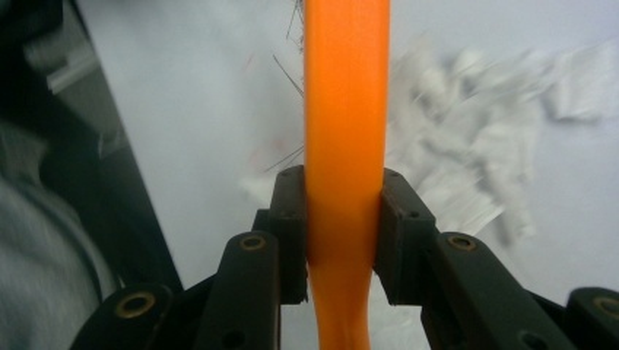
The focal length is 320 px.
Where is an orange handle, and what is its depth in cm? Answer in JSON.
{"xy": [346, 24], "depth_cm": 7.8}
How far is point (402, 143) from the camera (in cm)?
21.8
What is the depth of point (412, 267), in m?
0.077
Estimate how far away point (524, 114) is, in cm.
20.9
